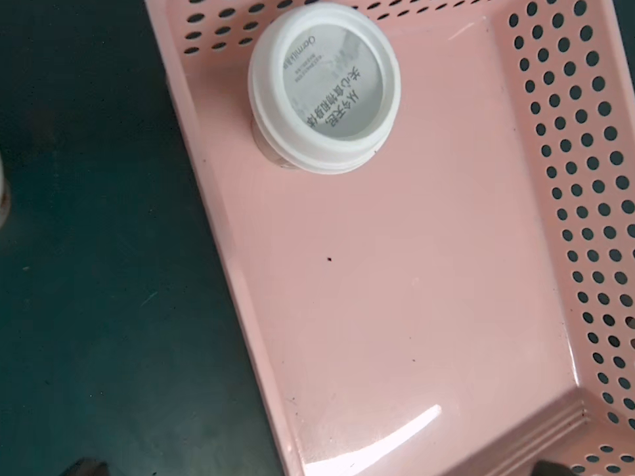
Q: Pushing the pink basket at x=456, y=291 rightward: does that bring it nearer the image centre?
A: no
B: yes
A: A
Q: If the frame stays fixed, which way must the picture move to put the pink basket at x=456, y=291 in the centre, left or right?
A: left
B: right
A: A
